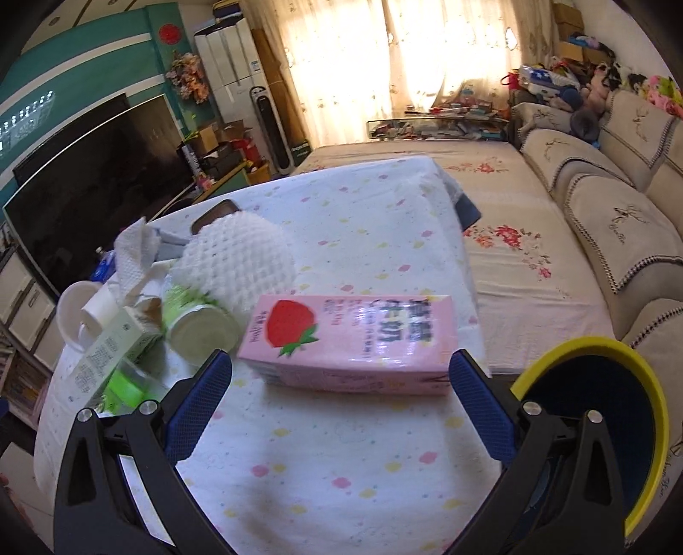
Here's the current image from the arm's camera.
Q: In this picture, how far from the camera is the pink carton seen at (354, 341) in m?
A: The pink carton seen at (354, 341) sits about 0.135 m away.
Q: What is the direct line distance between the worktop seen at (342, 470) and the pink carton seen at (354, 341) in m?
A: roughly 0.077 m
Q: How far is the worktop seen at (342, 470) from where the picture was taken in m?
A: Depth: 0.120 m.
